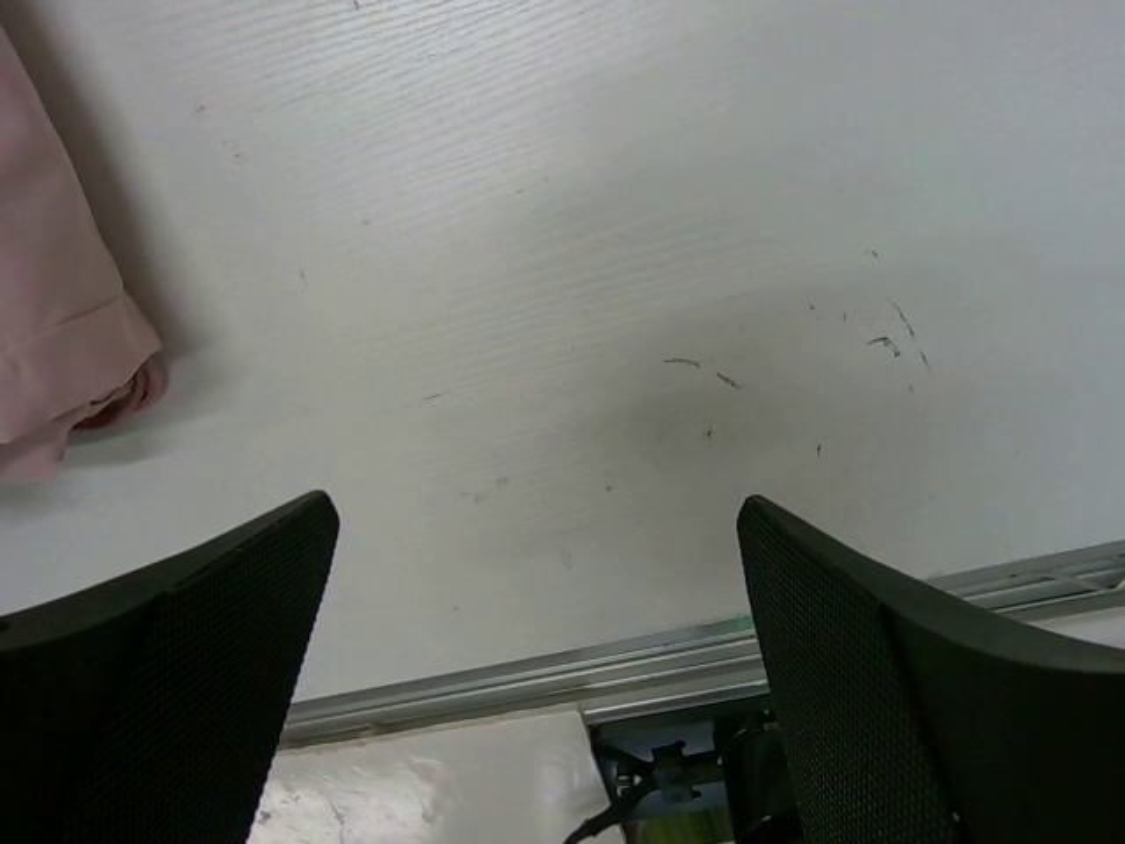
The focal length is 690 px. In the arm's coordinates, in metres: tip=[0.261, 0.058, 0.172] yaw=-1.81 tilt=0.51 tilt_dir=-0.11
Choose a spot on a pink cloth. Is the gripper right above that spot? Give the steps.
Pink cloth: pixel (79, 368)
Spot straight below the gripper: (577, 331)
Error right in the image ≈ -0.180 m
Error up in the image ≈ -0.003 m
Image right, in the arm's axes = (cos(yaw), sin(yaw)) = (cos(-1.81), sin(-1.81)) = (-0.237, -0.972)
Image up, in the arm's axes = (-sin(yaw), cos(yaw)) = (0.972, -0.237)
Move = error right · image right + error up · image up = -0.180 · (-0.237, -0.972) + (-0.003) · (0.972, -0.237) = (0.040, 0.176) m
New position = tip + move = (0.261, 0.058) + (0.040, 0.176) = (0.301, 0.234) m
Length of the move = √(0.040² + 0.176²) = 0.180 m
Lined up (within 0.02 m)? 0.180 ≥ 0.02, so no
